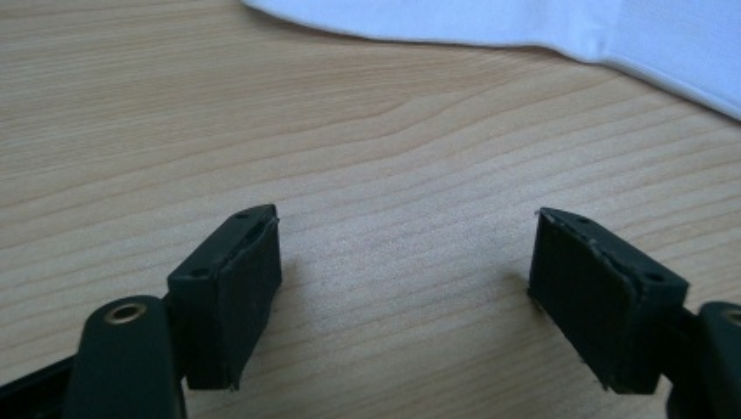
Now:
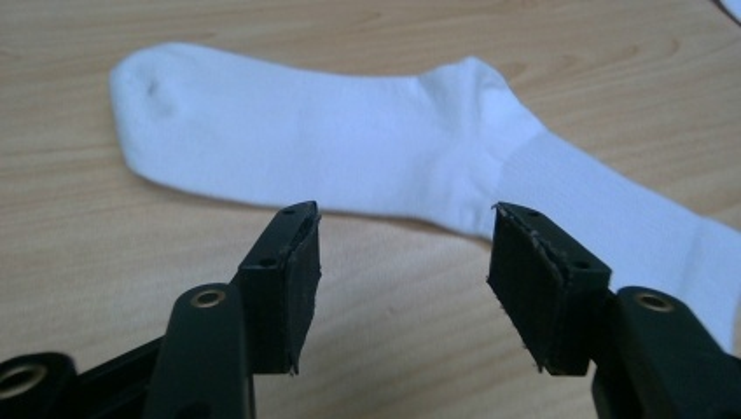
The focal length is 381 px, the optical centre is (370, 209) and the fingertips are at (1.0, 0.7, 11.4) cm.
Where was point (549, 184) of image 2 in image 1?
[677, 16]
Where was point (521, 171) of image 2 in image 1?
[642, 6]
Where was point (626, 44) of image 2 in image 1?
out of view
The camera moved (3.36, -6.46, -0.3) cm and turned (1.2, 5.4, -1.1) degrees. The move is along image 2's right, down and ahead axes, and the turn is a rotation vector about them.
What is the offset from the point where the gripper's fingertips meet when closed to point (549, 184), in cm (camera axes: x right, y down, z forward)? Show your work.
Same point in image 1: (677, 16)
Lens distortion: small
Corrected for the turn = (677, 16) rotated by (-1.2, -5.4, 1.1) degrees = (622, 43)
Parallax in y = 43 − 184 = -141 px
Pixels from centre = 43 − 209 = -166 px
Depth = (focal length × move down − pixels from centre × move ahead) / parallax = (381 × (-6.46) − (-166) × (-0.3)) / (-141) = (-2461.26 − 49.8) / (-141) = -2511.06 / (-141) = 17.8 cm
Right of the camera = (x − centre x) × depth / focal length = (549 − 370) × 17.8 / 381 = 8.4 cm
Down from the camera = (y − centre y) × depth / focal length = (184 − 209) × 17.8 / 381 = -1.2 cm
From the fingertips = (right, down, depth) − fingertips = (8.4, -1.2, 17.8) − (1.0, 0.7, 11.4) = (7.4, -1.9, 6.4) cm
Between the fingers? no
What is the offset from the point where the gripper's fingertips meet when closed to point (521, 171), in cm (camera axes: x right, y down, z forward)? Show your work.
Same point in image 1: (642, 6)
Lens distortion: small
Corrected for the turn = (642, 6) rotated by (-1.2, -5.4, 1.1) degrees = (592, 32)
Parallax in y = 32 − 171 = -139 px
Pixels from centre = 32 − 209 = -177 px
Depth = (focal length × move down − pixels from centre × move ahead) / parallax = (381 × (-6.46) − (-177) × (-0.3)) / (-139) = (-2461.26 − 53.1) / (-139) = -2514.36 / (-139) = 18.1 cm
Right of the camera = (x − centre x) × depth / focal length = (521 − 370) × 18.1 / 381 = 7.2 cm
Down from the camera = (y − centre y) × depth / focal length = (171 − 209) × 18.1 / 381 = -1.8 cm
From the fingertips = (right, down, depth) − fingertips = (7.2, -1.8, 18.1) − (1.0, 0.7, 11.4) = (6.2, -2.5, 6.7) cm
Between the fingers? no
